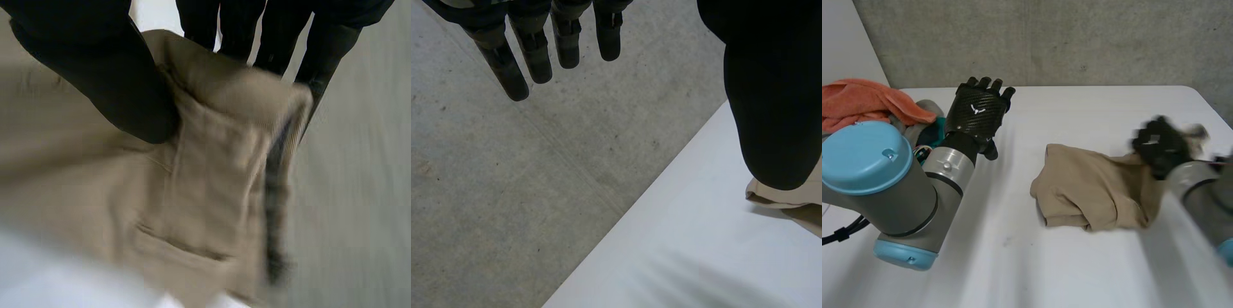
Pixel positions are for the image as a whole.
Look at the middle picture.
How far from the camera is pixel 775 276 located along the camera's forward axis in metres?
0.242

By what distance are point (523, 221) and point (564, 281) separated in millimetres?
177

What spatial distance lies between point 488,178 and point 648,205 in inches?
15.07

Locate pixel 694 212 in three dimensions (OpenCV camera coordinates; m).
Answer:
(0.133, 0.097, 0.432)

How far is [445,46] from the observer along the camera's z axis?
584 mm

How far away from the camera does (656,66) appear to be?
768mm

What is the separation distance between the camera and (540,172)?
62.5 centimetres

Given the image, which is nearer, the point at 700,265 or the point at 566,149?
the point at 700,265

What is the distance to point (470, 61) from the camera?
59.9 centimetres

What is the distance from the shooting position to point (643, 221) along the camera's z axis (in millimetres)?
554

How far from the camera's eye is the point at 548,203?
24.56 inches

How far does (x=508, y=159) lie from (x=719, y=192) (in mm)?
473

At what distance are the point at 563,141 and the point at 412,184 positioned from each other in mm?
336

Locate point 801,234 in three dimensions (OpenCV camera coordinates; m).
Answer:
(0.190, 0.081, 0.257)

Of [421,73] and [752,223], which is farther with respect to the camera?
[421,73]

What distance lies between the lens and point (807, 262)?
0.758ft
